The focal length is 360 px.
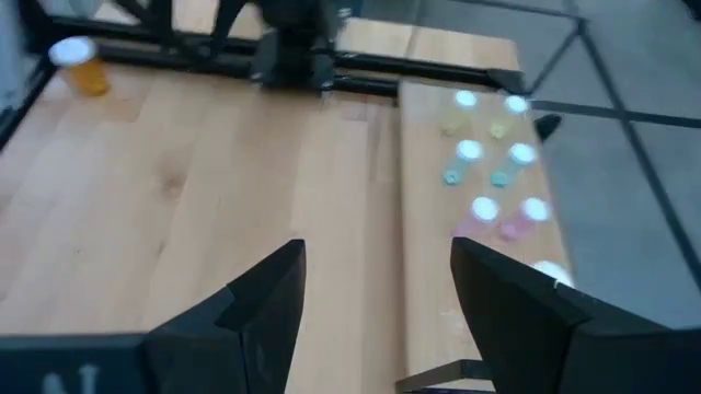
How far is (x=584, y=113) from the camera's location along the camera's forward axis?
1.806m

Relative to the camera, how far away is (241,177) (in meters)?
0.471

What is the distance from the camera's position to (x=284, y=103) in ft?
1.784

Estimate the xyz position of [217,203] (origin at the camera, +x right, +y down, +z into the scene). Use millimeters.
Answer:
(-168, 11, 448)

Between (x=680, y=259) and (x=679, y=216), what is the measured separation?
23.3 cm

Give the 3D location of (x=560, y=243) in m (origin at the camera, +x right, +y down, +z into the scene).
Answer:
(0.252, 0.059, 0.421)

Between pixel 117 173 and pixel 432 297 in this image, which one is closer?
pixel 432 297

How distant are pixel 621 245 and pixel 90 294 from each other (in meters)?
1.745

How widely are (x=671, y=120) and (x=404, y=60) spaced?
2056 mm

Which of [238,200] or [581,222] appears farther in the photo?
[581,222]

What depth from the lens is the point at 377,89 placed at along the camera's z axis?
0.565 m

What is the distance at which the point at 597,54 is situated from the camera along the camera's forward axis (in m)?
2.091

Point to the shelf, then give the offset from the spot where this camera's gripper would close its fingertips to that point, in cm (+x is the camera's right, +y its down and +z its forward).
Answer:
(494, 164), offset (18.3, -5.8, 36.2)

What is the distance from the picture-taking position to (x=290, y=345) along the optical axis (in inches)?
3.34

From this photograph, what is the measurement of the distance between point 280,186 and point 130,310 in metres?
0.218

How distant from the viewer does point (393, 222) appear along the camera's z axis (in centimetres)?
46.1

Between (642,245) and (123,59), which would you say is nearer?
(123,59)

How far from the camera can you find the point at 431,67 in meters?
0.593
